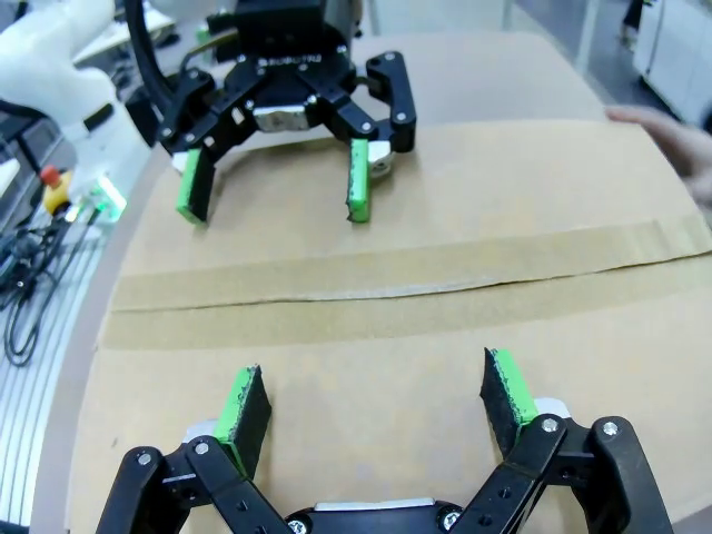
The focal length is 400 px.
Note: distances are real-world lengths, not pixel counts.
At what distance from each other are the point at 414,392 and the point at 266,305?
77 mm

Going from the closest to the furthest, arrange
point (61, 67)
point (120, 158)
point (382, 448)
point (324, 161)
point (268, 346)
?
point (382, 448) < point (268, 346) < point (324, 161) < point (61, 67) < point (120, 158)

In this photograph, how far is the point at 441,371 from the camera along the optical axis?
0.153m

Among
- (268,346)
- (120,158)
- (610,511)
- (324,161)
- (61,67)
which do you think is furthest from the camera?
(120,158)

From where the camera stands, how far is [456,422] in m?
0.134

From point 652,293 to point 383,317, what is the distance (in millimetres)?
122

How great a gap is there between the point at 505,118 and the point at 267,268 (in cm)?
35.3

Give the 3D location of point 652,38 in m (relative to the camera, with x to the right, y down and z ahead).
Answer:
(1.685, -1.355, 1.563)

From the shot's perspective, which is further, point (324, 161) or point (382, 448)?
point (324, 161)

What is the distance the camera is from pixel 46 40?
1.113 ft

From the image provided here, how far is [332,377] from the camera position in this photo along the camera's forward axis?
0.157 meters

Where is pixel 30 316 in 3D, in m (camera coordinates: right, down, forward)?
(-0.542, 0.067, 0.515)

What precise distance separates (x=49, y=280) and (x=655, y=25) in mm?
2774

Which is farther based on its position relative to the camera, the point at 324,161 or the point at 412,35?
the point at 412,35

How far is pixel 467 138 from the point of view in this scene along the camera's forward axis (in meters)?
0.220

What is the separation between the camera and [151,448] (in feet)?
0.296

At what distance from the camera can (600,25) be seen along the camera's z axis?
8.045 ft

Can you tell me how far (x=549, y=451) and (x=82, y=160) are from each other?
2.274ft

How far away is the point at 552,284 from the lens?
15.7cm

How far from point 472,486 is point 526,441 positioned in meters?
0.042

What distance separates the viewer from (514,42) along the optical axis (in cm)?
54.4

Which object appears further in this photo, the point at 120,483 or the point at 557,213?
the point at 557,213

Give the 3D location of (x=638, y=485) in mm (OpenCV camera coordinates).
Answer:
(61, 45, 64)
